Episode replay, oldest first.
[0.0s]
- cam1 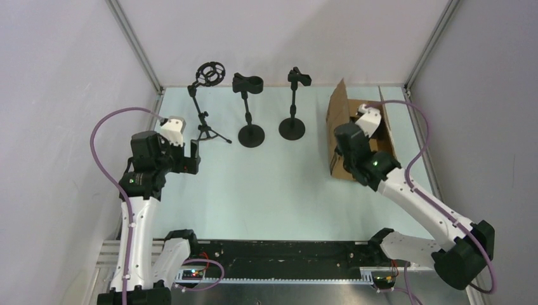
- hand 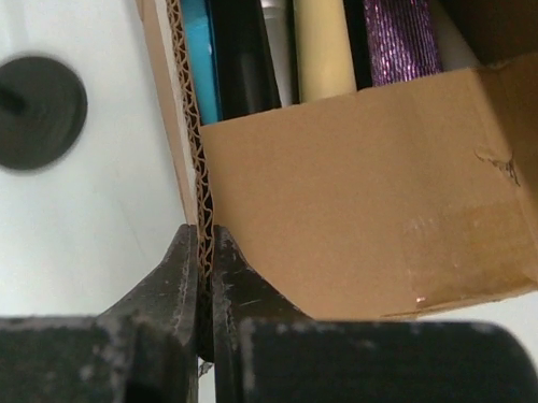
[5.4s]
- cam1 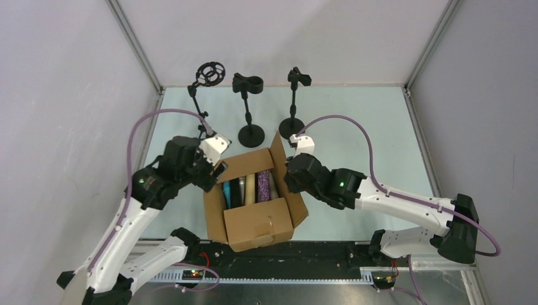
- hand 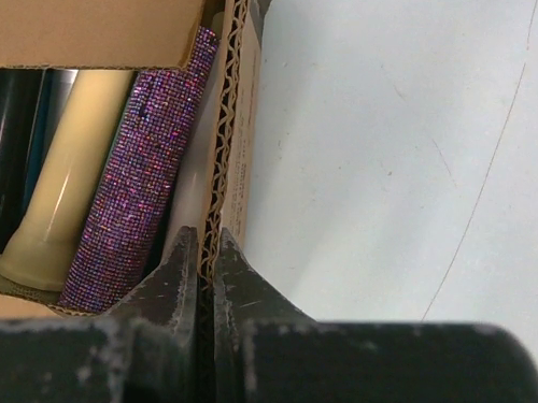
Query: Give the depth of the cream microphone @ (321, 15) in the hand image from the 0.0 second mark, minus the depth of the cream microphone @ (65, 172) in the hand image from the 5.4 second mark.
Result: -0.044 meters
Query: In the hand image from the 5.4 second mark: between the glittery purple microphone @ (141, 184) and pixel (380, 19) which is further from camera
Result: Pixel (380, 19)
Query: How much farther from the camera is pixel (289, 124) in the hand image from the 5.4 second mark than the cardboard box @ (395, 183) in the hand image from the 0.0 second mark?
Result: 0.124 meters
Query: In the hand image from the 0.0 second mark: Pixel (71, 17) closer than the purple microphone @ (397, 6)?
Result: No
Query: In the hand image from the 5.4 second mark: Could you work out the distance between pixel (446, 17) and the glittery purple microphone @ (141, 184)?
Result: About 0.216 meters
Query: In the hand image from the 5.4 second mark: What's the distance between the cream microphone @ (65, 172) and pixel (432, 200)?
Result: About 0.226 meters
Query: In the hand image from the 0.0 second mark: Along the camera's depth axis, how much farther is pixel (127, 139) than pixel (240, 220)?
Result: About 0.197 meters
